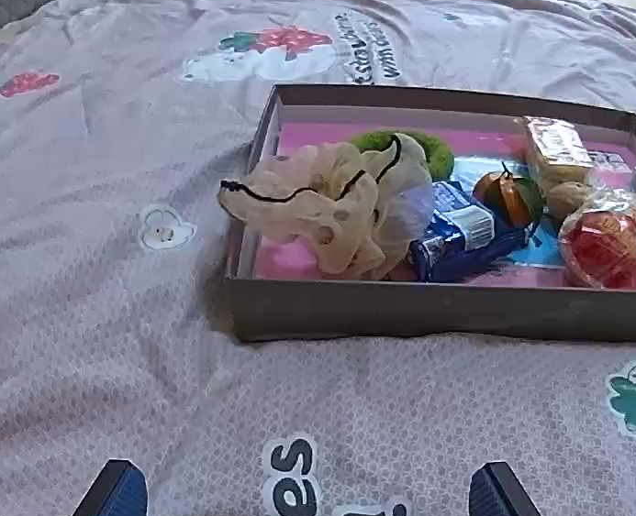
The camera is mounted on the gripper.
Could you tell me how far apart the surface at (518, 512) and the surface at (485, 226) really are?
Answer: Looks like 206 mm.
Depth-wise, which is further back, the surface at (28, 232) or the surface at (518, 512)?
Answer: The farther one is the surface at (28, 232).
the depth at the surface at (309, 477)?
Answer: Close to 197 mm.
Does the gap between the lens and the surface at (101, 34) exceed 460 mm? Reply YES or NO.
Answer: YES.
For the surface at (444, 515) and the surface at (485, 226), whose distance to the camera is larger?
Answer: I'd go with the surface at (485, 226).
I want to know how far the surface at (444, 515) is from the surface at (378, 356).
Answer: Roughly 80 mm in a straight line.
How far is the surface at (378, 356) from me, looking through this camera?
Answer: 243 mm, roughly.
